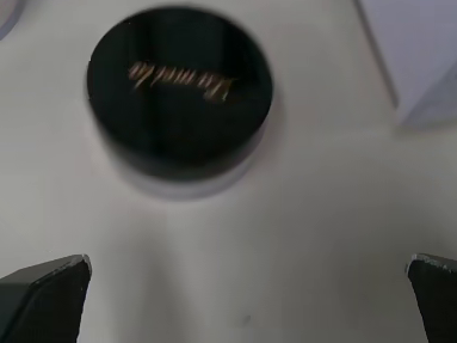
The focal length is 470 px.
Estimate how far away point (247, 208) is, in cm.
15.2
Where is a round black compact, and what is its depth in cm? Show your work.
Pixel: (179, 89)
Opposite edges: (148, 10), (221, 187)
Apparent span = √((221 − 148)² + (187 − 10)²) = 191 px
Real span ≈ 5.7 cm
Distance from the camera = focal length × real span / apparent span = 470 × 5.7 / 191 = 14.0 cm
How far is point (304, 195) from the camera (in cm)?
15.4
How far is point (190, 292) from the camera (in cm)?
14.3
